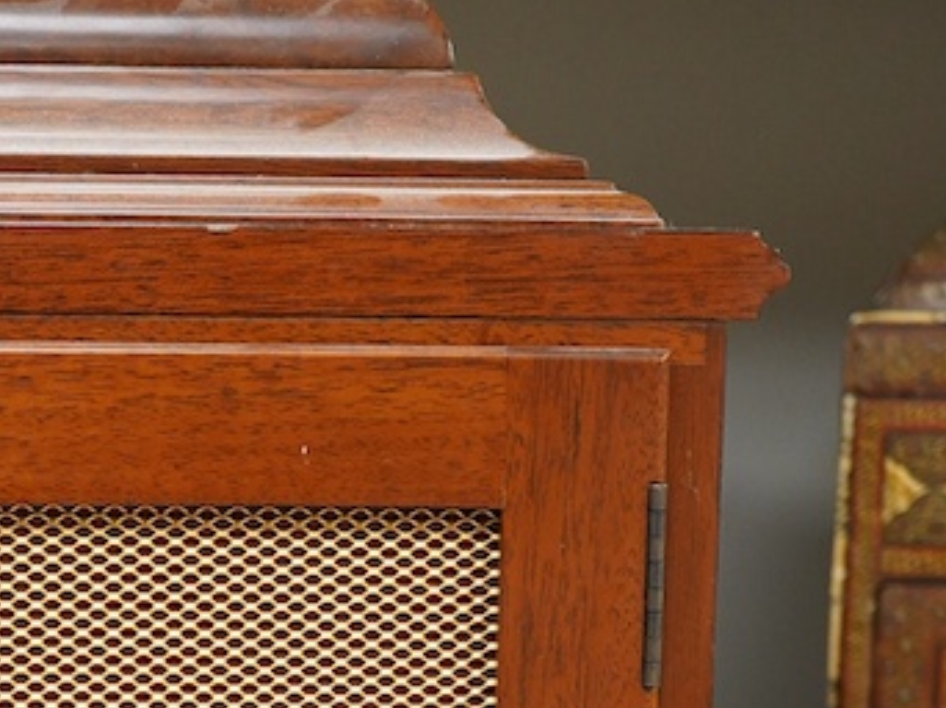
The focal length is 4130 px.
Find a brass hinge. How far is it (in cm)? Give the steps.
Location: (654, 587)
Edges: (651, 692), (659, 479)
Size in the image = √((659 − 651)² + (692 − 479)²) = 213 px
Real size ≈ 4.5 cm
Distance = focal length × real size / size in the image = 4130 × 4.5 / 213 = 87.3 cm
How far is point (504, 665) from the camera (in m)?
0.881
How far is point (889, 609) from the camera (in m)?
1.170
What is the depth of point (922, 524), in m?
1.163
